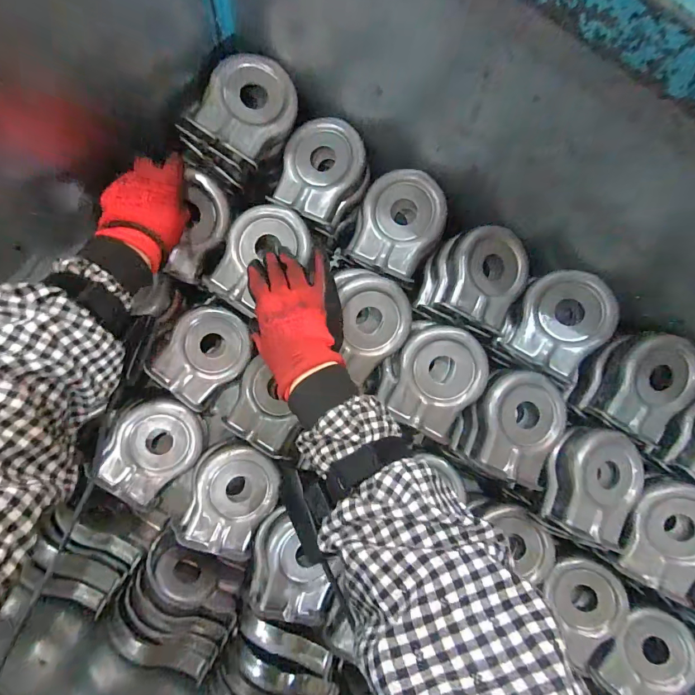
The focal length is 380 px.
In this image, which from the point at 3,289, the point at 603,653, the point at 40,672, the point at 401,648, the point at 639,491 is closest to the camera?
the point at 401,648

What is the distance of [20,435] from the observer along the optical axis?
0.743 feet

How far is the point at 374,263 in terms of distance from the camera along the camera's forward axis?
45.3cm

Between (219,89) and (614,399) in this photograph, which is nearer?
(219,89)

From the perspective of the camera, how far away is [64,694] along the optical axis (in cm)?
36.5

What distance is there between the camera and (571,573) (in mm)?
531

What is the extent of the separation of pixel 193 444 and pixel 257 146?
36.3cm

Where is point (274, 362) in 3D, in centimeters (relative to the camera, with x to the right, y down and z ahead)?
(-7.1, 1.4, 36.3)

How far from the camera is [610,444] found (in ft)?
1.489

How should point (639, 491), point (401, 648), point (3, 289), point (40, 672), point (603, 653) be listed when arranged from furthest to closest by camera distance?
point (603, 653)
point (639, 491)
point (40, 672)
point (3, 289)
point (401, 648)

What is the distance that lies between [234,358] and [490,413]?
313 mm

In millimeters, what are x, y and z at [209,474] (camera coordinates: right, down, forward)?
(-164, 149, 447)

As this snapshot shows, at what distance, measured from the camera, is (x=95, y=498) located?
45.5cm

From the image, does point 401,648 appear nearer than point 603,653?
Yes

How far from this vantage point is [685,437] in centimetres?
48.0

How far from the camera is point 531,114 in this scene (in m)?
0.326

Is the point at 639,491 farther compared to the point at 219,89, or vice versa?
the point at 639,491

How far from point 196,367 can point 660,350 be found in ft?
1.771

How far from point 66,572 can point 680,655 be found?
2.377ft

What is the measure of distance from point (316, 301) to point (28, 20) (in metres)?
0.298

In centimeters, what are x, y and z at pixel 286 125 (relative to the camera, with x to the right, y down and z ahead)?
(-7.2, -25.9, 43.0)

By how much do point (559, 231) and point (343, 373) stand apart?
331 millimetres

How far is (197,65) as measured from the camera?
41.9cm
